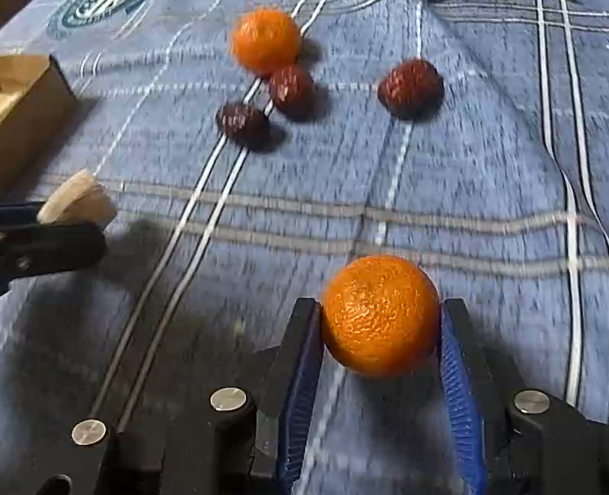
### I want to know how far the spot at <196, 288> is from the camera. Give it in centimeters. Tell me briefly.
The distance from the camera to the spot at <196, 288> is 17.1 centimeters.

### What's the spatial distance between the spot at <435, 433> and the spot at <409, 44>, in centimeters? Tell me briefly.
The spot at <409, 44> lies at a distance from the spot at <435, 433> of about 17.4 centimeters.

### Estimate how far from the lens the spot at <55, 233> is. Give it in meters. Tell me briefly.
The z-distance from the camera to the spot at <55, 233> is 0.153 meters.

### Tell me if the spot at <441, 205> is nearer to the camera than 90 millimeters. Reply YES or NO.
NO

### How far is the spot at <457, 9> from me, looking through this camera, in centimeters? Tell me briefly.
The distance from the camera to the spot at <457, 9> is 22.1 centimeters.

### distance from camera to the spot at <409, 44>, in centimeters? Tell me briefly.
Measured from the camera, the spot at <409, 44> is 20.7 centimeters away.

